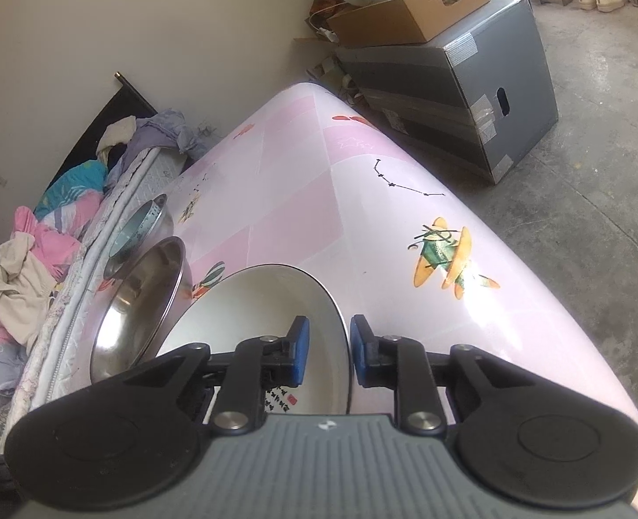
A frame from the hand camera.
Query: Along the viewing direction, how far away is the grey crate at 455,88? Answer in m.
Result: 0.603 metres.
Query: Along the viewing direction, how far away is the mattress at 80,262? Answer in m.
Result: 0.862 metres.
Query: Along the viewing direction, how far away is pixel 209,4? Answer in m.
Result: 1.354 metres.
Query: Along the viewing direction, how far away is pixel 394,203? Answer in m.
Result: 0.231 metres.
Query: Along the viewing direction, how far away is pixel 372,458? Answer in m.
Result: 0.047 metres.
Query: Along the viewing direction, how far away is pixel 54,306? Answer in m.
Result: 0.707 metres.
